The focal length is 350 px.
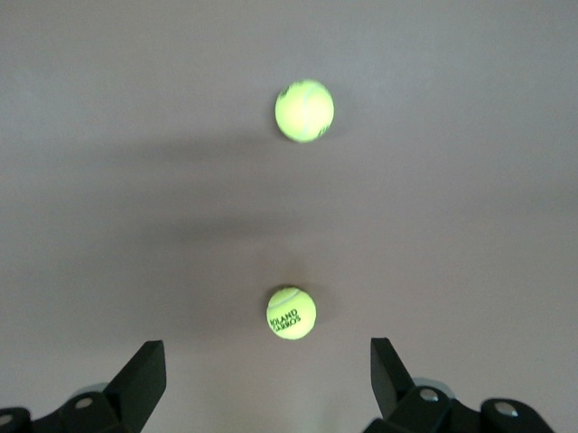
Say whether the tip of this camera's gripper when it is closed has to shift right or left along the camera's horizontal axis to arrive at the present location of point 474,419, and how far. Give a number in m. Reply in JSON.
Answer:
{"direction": "right", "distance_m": 0.064}

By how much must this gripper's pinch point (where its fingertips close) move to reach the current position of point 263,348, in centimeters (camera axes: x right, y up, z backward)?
(-3.2, -14.1, -37.0)

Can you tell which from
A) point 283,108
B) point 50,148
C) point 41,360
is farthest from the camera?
point 41,360

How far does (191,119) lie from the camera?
43.3 centimetres

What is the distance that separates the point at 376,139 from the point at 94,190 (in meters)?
0.374

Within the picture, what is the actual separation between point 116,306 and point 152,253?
0.103 meters

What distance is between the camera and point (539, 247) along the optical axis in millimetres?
486

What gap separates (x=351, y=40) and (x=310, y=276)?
1.014ft

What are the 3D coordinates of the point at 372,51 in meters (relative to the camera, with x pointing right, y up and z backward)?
(0.096, 0.197, -0.412)

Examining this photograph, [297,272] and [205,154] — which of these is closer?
[205,154]

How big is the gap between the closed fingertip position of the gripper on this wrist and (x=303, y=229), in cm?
31.8

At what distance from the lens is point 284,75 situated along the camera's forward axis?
1.375ft

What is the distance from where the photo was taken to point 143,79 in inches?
16.52

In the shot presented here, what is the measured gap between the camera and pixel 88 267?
1.613 feet

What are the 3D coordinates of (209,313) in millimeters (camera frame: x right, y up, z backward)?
(-121, -141, -515)

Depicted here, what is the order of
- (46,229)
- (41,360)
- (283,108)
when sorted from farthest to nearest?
(41,360)
(46,229)
(283,108)

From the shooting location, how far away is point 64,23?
401 mm

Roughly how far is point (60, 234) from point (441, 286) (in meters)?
0.540

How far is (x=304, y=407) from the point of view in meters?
0.568

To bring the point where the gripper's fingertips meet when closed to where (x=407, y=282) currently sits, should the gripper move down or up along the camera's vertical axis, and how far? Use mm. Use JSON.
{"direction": "down", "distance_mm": 34}

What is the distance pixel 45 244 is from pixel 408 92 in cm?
52.5

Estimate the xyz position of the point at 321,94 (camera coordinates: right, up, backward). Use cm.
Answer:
(3.2, 13.5, -37.9)

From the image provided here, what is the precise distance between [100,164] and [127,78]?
0.115m

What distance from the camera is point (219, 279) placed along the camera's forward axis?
49.8 centimetres

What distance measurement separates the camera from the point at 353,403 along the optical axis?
566 mm

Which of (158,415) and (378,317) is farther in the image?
(158,415)

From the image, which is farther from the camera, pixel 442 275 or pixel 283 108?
pixel 442 275
